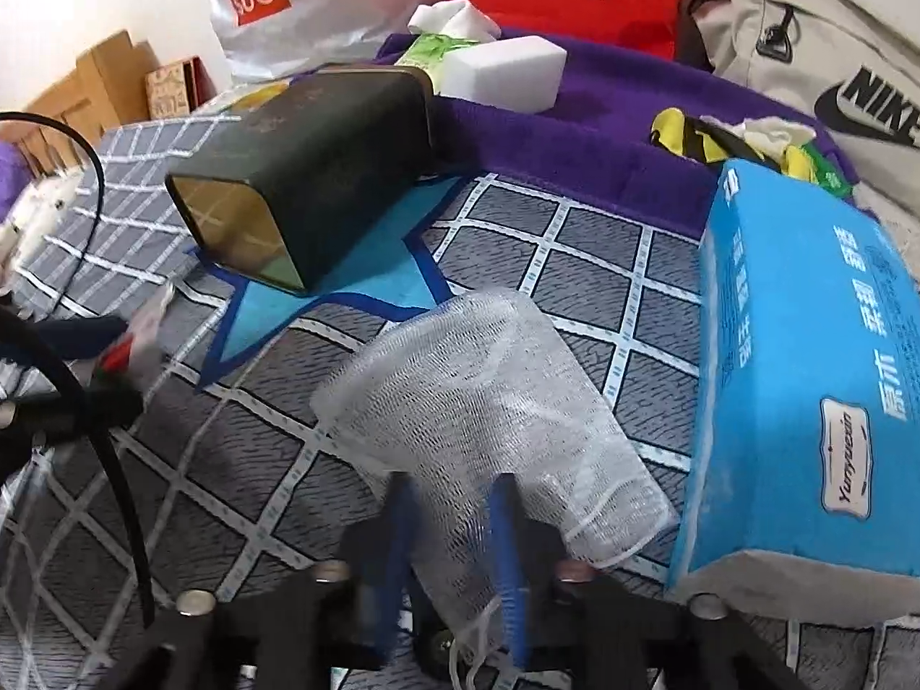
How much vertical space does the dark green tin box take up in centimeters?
Around 6.1 cm.
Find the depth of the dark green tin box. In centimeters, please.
Around 14.5 cm.
